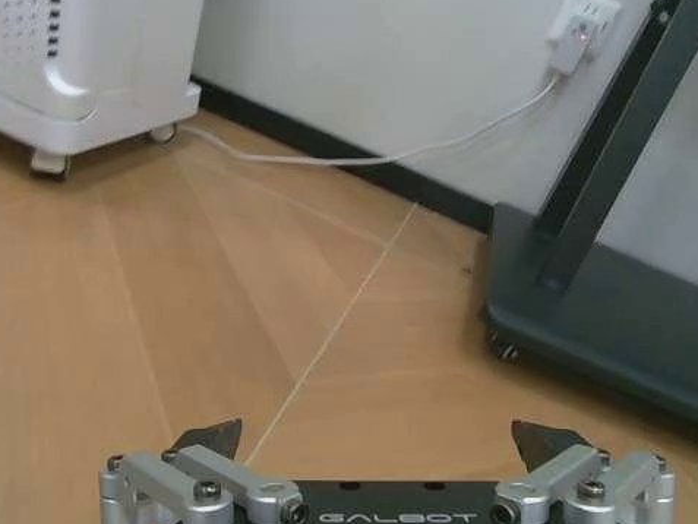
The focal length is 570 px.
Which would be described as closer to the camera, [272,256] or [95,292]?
[95,292]

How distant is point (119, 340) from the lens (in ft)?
1.807

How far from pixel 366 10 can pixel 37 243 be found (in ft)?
2.256

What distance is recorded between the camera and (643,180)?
0.997 meters

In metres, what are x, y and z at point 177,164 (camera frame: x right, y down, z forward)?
(-0.275, -0.155, 0.932)

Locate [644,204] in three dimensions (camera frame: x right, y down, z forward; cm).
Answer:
(52.0, -10.1, 101.2)

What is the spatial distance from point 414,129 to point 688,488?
28.47 inches

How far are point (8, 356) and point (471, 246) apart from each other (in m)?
0.764

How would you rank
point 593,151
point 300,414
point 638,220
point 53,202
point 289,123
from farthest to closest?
point 289,123
point 638,220
point 593,151
point 53,202
point 300,414

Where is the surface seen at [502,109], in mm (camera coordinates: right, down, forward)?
(269, -268, 1025)

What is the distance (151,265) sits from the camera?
674mm

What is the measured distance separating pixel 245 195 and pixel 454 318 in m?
0.381

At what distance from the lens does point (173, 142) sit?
3.285 ft

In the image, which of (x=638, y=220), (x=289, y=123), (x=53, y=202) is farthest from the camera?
(x=289, y=123)

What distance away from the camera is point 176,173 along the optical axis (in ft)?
2.964

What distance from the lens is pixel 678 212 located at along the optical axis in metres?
1.002

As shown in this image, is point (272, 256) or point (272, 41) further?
point (272, 41)

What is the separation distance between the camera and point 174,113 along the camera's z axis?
91.8 cm

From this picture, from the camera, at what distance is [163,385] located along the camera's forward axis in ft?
1.709

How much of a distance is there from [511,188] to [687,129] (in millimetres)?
294

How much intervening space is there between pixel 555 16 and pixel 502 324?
0.570 metres

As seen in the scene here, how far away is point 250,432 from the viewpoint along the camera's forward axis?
492mm
